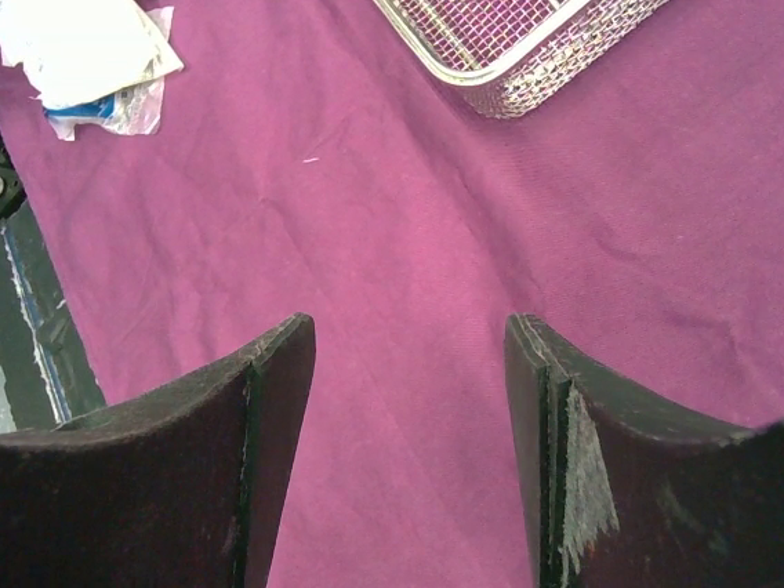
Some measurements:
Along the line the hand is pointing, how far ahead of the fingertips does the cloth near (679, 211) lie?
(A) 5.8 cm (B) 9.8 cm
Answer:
(B)
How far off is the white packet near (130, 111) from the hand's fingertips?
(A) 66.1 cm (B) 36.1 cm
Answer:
(B)
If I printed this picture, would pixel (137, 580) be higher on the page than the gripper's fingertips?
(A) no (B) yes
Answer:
(A)
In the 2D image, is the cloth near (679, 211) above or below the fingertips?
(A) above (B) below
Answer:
(A)
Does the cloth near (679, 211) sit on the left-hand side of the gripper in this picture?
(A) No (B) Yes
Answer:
(A)
